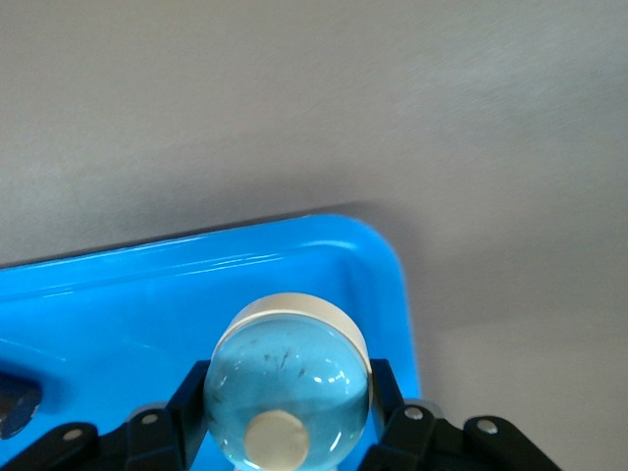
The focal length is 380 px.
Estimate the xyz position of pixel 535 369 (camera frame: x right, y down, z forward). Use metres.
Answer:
(0.125, 0.076, 0.215)

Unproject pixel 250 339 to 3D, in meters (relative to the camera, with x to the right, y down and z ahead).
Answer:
(-0.021, 0.033, 0.123)

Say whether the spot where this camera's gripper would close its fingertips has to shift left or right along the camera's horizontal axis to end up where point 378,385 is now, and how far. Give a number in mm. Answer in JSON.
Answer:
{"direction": "right", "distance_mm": 32}

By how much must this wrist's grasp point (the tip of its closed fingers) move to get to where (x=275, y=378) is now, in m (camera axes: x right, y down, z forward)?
(-0.002, -0.016, -0.047)

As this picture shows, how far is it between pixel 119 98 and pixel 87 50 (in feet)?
0.091

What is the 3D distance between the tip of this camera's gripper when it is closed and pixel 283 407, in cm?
5.0

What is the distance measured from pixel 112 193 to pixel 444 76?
7.35 inches

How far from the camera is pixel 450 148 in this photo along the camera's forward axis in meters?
0.192

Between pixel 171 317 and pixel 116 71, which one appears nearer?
pixel 116 71

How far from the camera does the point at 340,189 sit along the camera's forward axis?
201 millimetres

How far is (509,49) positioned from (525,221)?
8.5 centimetres

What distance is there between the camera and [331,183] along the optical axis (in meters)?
0.200

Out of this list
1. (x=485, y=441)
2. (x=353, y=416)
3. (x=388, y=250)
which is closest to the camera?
(x=485, y=441)

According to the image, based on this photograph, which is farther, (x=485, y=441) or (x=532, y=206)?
(x=532, y=206)

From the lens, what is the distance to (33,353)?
0.763ft

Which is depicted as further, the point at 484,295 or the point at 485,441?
the point at 484,295

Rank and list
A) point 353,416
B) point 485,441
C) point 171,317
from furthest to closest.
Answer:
point 171,317 → point 353,416 → point 485,441

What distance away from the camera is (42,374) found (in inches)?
9.28

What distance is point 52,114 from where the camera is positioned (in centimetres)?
20.4

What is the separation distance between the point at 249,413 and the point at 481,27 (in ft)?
0.635

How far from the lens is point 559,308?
0.206 meters

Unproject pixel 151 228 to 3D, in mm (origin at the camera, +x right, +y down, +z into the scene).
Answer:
(-93, -5, 214)

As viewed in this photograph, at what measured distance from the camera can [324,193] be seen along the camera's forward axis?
0.202 meters

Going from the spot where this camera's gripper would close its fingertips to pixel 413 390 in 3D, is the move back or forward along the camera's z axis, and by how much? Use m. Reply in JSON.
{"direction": "forward", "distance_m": 0.023}

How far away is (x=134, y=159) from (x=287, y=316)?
0.137 metres

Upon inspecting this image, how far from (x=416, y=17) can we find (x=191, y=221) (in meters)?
0.155

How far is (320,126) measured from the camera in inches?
7.66
